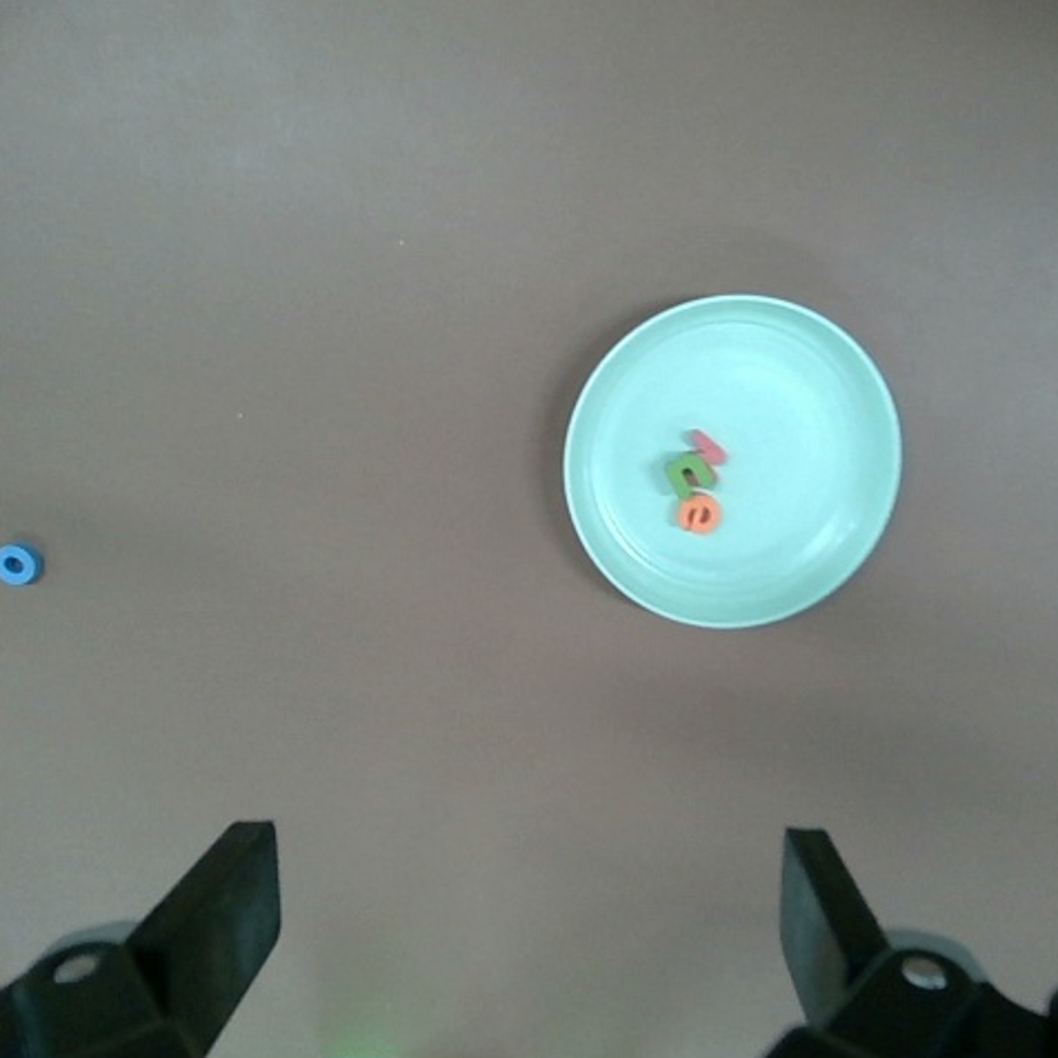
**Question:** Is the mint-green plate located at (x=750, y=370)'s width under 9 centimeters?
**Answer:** no

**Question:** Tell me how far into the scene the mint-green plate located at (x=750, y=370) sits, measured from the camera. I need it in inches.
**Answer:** Approximately 20.1 inches.

